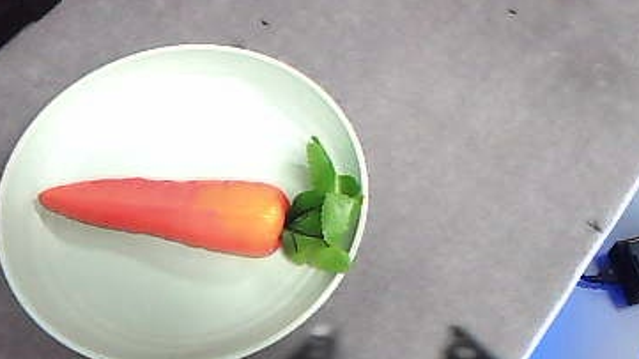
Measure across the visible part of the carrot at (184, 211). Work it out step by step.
Real size: about 14.1 cm
Endpoints: (39, 197), (284, 222)
Size in the image = sqrt((284 - 39)^2 + (222 - 197)^2) = 246 px
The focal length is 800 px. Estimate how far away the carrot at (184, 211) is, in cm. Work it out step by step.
Depth = focal length * real size / size in the image = 800 * 14.1 / 246 = 45.9 cm
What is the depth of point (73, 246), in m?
0.452
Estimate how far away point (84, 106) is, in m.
0.472
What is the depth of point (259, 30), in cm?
52.5
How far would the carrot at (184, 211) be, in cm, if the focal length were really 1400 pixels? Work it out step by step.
Depth = focal length * real size / size in the image = 1400 * 14.1 / 246 = 80.2 cm
